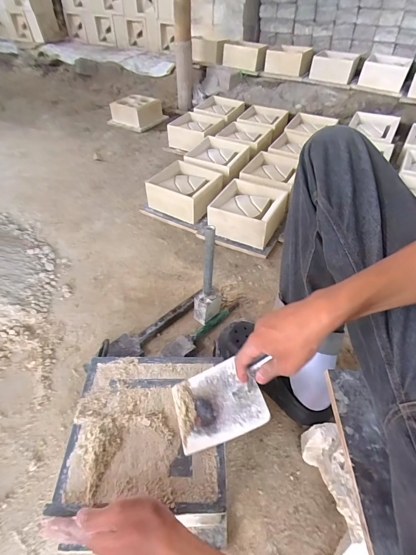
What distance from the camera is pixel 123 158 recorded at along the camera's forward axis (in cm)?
138.0

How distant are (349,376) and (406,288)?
0.751ft

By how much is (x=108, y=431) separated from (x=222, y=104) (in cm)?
169.1

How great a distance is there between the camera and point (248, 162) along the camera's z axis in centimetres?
121.0

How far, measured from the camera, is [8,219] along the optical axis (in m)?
1.03

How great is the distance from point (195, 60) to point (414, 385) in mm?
1990

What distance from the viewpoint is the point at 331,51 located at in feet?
5.92

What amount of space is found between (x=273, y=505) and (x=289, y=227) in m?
0.49

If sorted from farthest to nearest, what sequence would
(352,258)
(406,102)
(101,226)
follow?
(406,102), (101,226), (352,258)

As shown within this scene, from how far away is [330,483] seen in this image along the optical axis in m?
0.50

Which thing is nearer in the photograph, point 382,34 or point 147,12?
point 382,34

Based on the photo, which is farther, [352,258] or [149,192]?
[149,192]

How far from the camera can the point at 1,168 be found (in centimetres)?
124.6

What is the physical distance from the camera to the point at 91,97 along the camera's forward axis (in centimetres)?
189.9

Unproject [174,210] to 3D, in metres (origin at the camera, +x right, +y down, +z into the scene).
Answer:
(-0.117, -0.234, 1.057)

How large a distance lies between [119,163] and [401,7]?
1.68 metres

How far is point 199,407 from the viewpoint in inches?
18.42

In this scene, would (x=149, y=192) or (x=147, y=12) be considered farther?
(x=147, y=12)

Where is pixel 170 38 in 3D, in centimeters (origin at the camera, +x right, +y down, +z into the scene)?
(-26.1, -166.1, 210.9)

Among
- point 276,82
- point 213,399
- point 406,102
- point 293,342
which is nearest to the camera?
point 293,342

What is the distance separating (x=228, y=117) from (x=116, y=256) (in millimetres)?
1050

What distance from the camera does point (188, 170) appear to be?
3.737 ft

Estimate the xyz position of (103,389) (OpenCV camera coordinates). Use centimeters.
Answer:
(-17.4, 18.6, 50.7)
